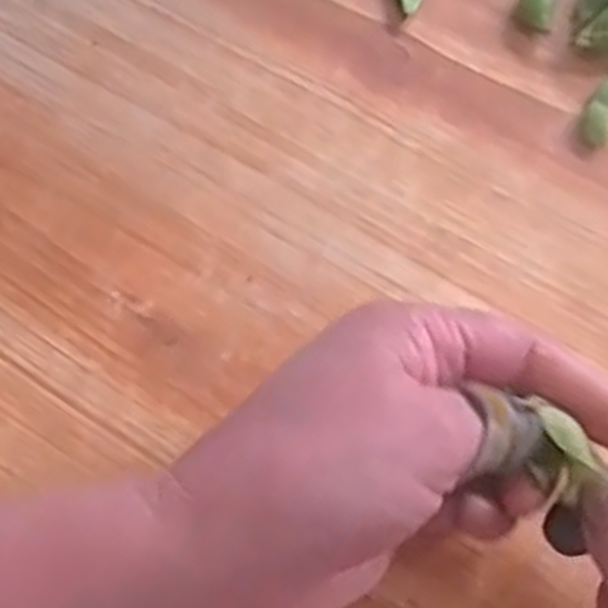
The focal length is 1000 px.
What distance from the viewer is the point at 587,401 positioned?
0.290 m

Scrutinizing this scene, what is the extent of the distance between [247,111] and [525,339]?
0.152 meters

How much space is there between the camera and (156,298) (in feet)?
1.152

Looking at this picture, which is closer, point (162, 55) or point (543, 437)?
point (543, 437)

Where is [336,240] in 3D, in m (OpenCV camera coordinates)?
(0.012, -0.023, 0.366)

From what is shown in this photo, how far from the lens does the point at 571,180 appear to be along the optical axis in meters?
0.382

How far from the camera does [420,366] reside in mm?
275

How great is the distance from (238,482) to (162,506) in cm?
2.1

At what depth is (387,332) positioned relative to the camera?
276 mm

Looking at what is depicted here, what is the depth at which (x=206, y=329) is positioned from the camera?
0.348 meters

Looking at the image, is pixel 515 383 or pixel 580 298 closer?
pixel 515 383

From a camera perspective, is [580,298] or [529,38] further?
[529,38]

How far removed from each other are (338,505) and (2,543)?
84 mm

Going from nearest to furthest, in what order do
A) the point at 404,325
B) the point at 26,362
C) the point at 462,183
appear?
the point at 404,325, the point at 26,362, the point at 462,183

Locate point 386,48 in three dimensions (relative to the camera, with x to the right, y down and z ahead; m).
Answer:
(0.033, -0.102, 0.401)

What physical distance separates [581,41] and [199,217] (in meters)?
0.171

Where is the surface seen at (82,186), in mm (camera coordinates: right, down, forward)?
(-82, -43, 366)

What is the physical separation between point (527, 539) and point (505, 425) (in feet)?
0.217

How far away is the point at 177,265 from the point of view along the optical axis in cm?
35.6

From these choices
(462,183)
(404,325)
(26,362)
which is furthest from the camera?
(462,183)

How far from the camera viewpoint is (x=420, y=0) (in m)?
0.410

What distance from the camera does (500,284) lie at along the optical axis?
362 mm

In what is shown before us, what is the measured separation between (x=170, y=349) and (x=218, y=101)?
10.4 centimetres
